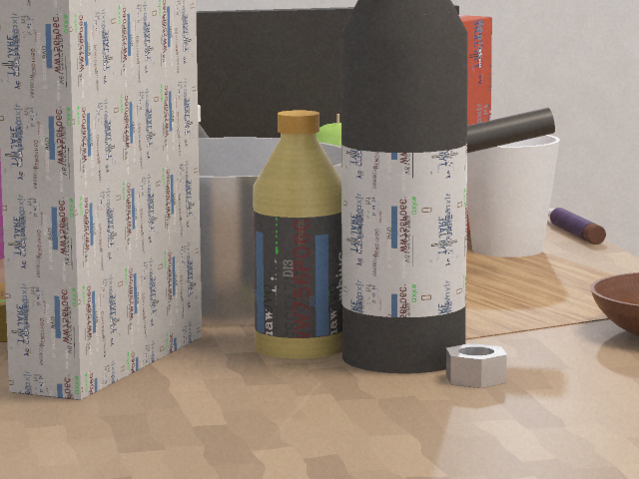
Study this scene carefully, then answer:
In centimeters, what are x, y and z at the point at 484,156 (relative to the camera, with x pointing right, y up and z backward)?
(14.3, 7.2, -181.8)

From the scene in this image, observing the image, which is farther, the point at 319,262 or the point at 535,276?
the point at 535,276

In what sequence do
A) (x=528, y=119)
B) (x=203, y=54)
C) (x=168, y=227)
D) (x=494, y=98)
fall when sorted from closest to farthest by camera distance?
1. (x=168, y=227)
2. (x=528, y=119)
3. (x=203, y=54)
4. (x=494, y=98)

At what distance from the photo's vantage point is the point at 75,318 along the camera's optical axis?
1.389 m

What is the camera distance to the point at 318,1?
4.755m

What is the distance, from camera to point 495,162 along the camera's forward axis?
181.4 cm

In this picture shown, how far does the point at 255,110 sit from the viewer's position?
7.735 ft

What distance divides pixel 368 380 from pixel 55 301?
0.222 m

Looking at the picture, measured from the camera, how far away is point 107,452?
1.285m

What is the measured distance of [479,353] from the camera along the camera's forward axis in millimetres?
1453

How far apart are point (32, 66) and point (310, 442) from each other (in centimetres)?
30.6

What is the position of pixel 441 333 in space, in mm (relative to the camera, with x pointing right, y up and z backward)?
(85, -66, -1460)

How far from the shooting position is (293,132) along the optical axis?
1.486 meters

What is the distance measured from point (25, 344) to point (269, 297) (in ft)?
0.615

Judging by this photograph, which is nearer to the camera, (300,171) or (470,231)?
(300,171)

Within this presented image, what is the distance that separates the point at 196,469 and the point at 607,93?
3539mm

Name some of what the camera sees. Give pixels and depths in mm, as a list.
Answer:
- cup [510, 197]: 1822 mm
- marker [577, 226]: 1916 mm

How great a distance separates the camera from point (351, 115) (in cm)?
144.2
